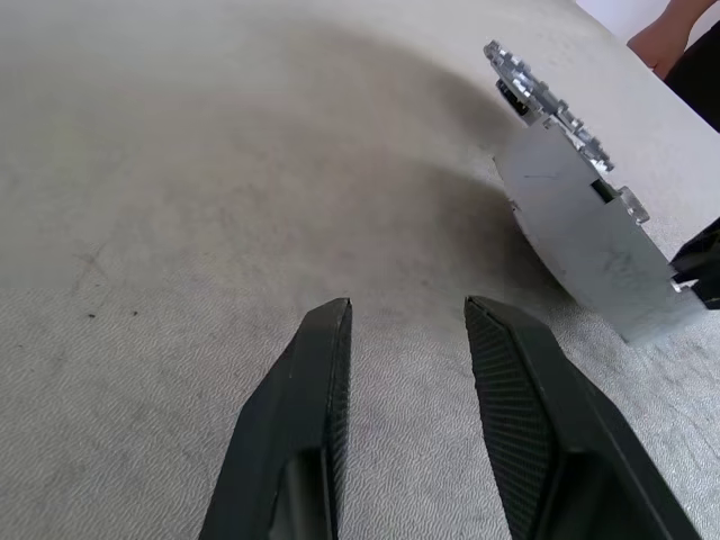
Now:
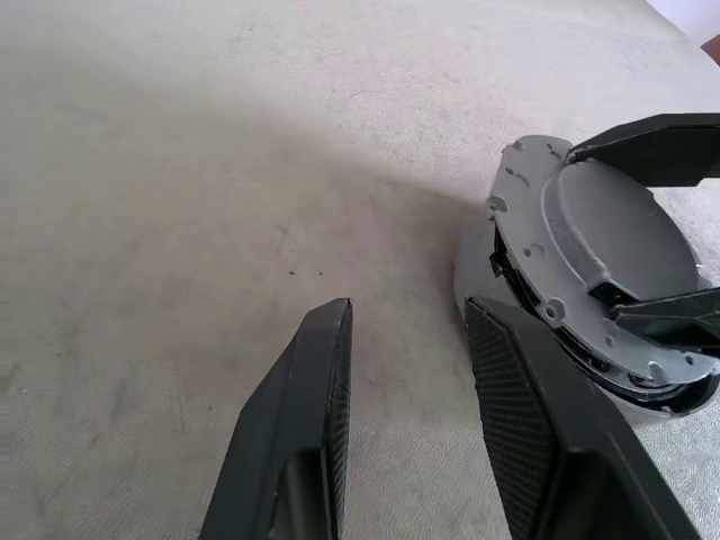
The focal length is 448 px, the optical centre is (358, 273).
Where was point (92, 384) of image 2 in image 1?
out of view
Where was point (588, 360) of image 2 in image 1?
hidden
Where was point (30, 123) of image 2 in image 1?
out of view
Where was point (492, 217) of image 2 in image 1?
moved
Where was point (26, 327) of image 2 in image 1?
out of view
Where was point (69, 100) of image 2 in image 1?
out of view
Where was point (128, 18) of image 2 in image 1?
out of view
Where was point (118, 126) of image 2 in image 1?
out of view
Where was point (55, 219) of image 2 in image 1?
out of view
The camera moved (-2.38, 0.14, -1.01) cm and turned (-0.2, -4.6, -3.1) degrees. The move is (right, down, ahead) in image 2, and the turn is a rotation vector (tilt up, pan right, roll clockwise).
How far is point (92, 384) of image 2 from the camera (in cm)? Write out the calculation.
Same point in image 1: out of view, so can't triangulate
Depth ≈ 10.0 cm
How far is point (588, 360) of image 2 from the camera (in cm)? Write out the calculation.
Same point in image 1: hidden, so can't triangulate
Depth ≈ 11.6 cm
